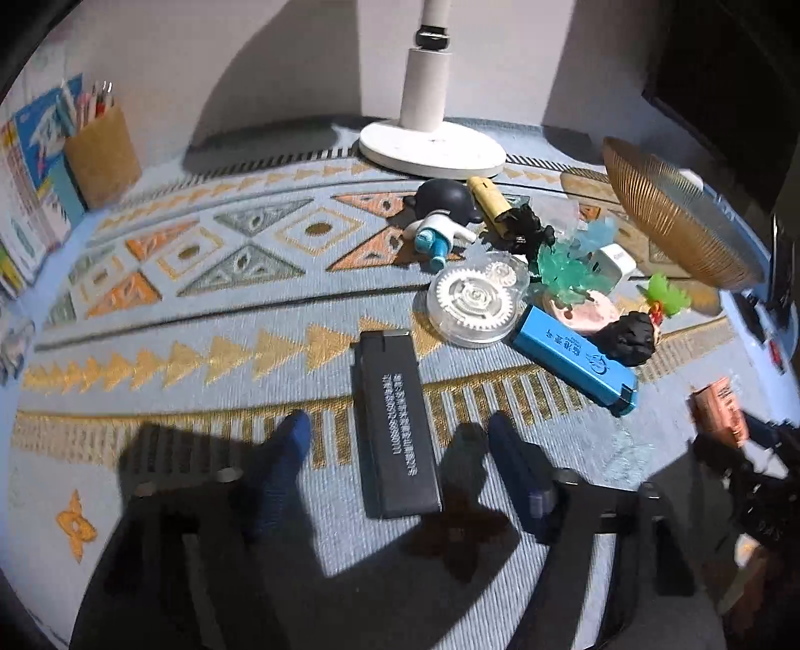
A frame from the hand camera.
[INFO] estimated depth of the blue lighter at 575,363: 13.5 centimetres
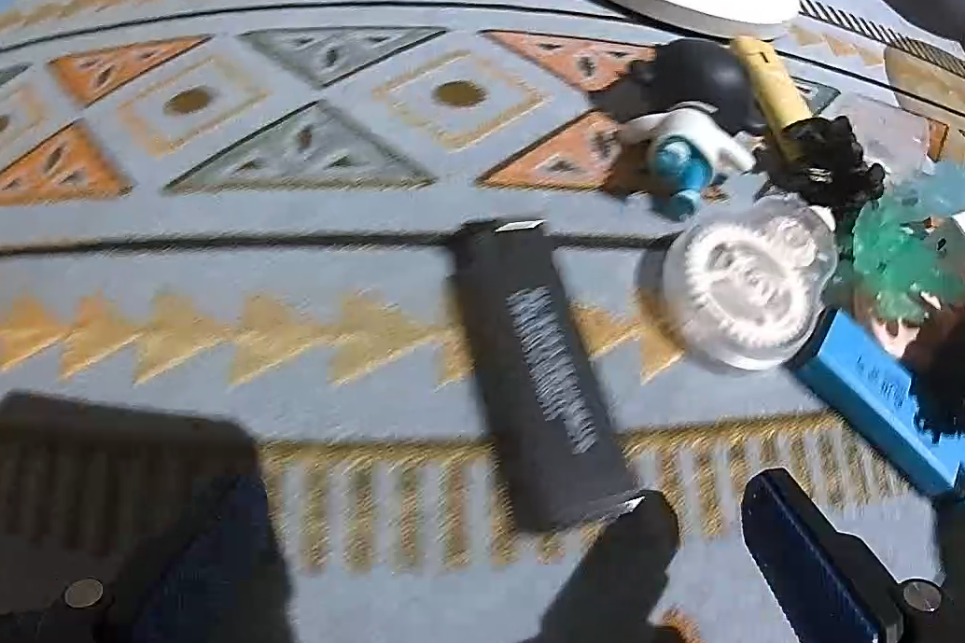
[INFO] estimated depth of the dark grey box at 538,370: 13.4 centimetres
